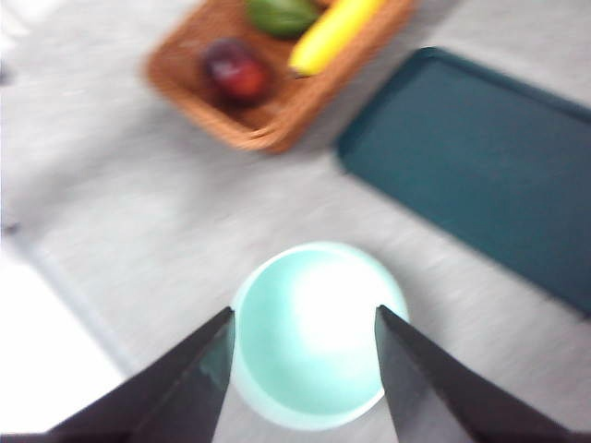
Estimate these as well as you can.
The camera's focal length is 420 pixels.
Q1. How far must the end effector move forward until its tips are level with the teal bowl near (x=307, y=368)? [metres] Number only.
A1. 0.154

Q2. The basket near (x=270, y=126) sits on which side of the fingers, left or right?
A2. left

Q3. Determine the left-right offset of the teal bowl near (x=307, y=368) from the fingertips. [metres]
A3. right 0.003

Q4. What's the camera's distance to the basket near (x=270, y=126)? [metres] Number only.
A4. 0.348

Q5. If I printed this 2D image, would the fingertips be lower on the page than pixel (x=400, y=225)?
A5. yes

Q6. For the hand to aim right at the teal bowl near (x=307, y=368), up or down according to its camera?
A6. down

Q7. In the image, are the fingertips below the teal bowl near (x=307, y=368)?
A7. no

